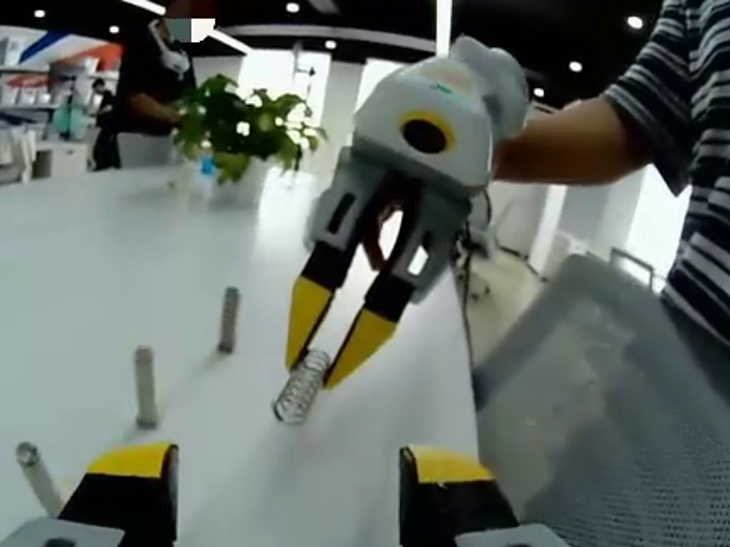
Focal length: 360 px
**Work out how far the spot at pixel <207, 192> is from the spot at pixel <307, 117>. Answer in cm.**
35.8 centimeters.

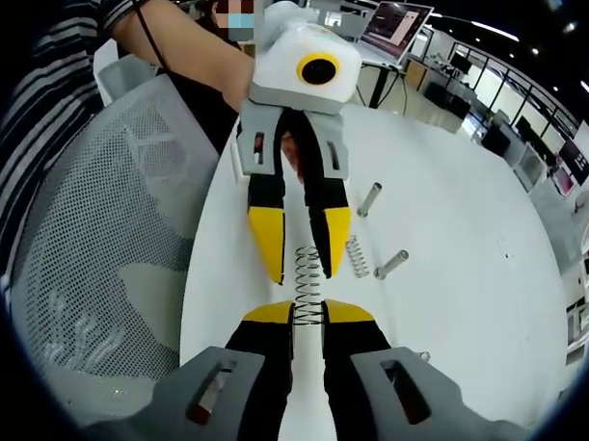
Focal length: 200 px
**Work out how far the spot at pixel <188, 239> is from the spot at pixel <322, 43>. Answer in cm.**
26.6 centimeters.

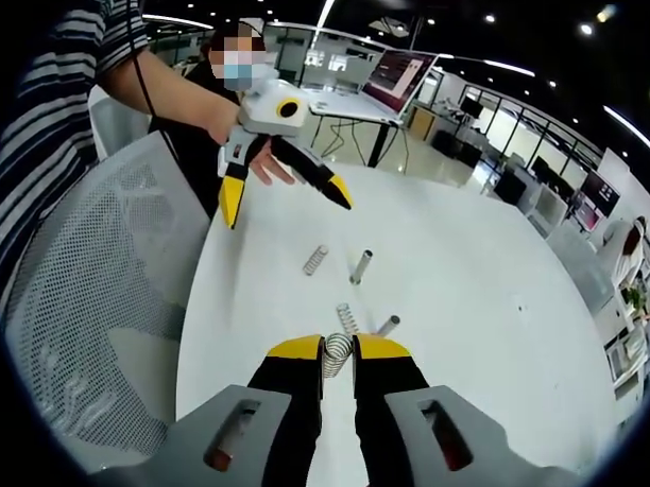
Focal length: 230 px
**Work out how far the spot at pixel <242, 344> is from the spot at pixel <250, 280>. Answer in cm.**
8.7 centimeters.

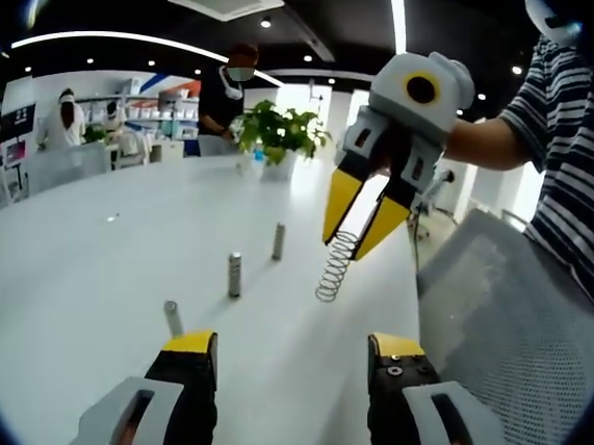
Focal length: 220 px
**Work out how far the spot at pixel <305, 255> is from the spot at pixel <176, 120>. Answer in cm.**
425.1 centimeters.

